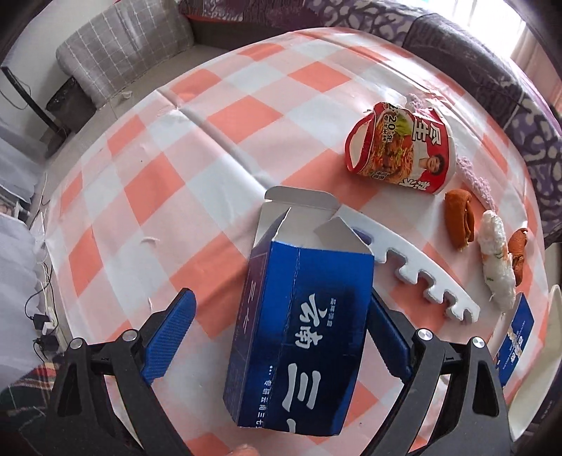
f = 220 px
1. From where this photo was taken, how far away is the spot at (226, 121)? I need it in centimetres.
~18.8 centimetres
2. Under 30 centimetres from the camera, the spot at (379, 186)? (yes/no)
yes
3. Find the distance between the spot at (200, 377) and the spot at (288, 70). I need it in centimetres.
~32.2 centimetres
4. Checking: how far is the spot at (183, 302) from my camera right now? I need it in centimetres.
~9.9 centimetres
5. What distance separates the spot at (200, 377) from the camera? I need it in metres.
~0.120 metres
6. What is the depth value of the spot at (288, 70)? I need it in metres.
~0.210 metres
